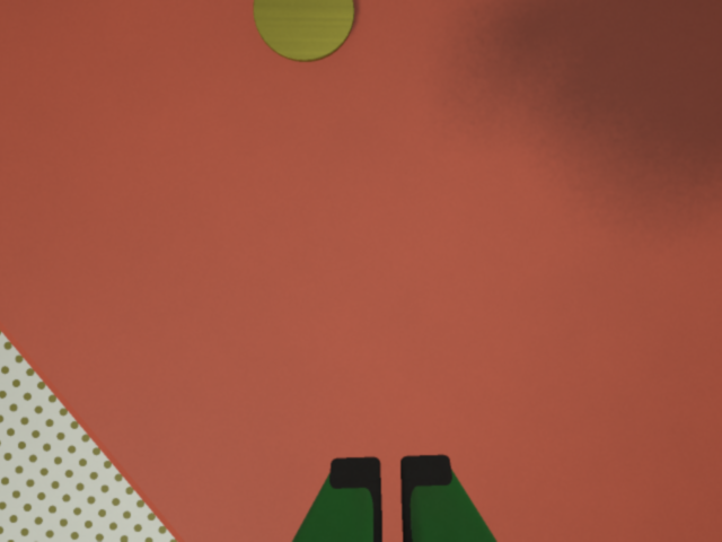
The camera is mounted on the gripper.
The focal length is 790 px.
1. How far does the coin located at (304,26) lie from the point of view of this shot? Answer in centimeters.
Approximately 18.1 centimetres.
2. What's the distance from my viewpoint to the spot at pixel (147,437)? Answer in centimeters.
Approximately 17.9 centimetres.
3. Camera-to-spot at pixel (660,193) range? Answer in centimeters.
Approximately 18.6 centimetres.
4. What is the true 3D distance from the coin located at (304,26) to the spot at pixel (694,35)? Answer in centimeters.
Approximately 9.4 centimetres.
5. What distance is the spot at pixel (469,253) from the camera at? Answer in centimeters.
Approximately 18.3 centimetres.
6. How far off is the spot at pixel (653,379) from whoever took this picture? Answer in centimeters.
Approximately 18.5 centimetres.
